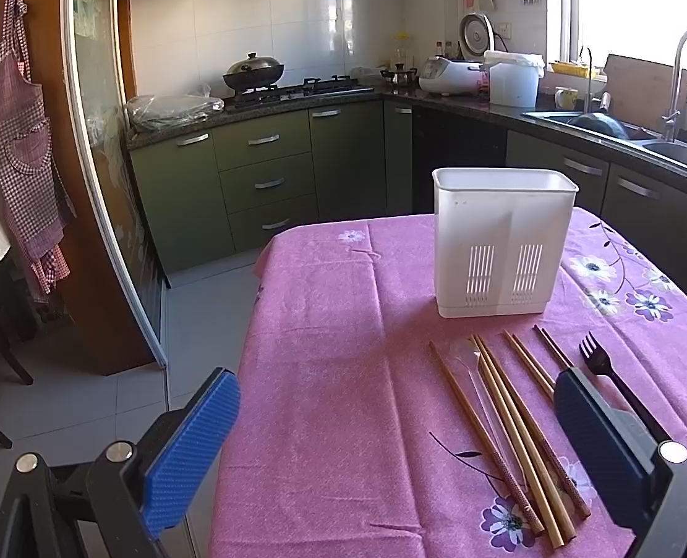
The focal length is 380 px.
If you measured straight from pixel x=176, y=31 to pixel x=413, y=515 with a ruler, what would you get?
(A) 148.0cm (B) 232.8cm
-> B
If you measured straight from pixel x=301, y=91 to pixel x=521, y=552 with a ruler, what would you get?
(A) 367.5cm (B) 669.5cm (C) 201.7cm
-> C
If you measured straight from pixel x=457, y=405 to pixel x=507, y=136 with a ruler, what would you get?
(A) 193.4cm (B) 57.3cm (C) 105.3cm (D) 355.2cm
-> C
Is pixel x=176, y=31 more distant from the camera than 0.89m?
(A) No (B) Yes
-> B
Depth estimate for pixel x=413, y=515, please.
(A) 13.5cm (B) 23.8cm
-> B
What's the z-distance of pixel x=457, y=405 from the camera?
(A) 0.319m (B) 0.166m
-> A
